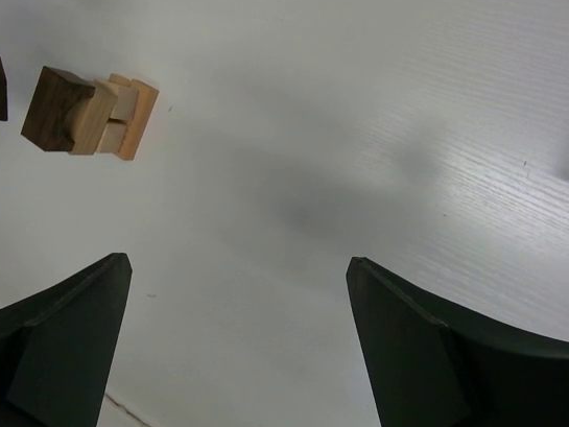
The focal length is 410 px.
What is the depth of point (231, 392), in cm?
40.2
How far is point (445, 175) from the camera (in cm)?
30.9
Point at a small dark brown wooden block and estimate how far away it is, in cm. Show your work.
Position in the image: (62, 90)
Opposite edges: (42, 148), (71, 73)
Span in the image = √((71 - 42)² + (148 - 73)²) = 80 px
Real span ≈ 6.3 cm
Depth = focal length × real span / span in the image = 410 × 6.3 / 80 = 32.3 cm
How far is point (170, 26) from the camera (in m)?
0.38
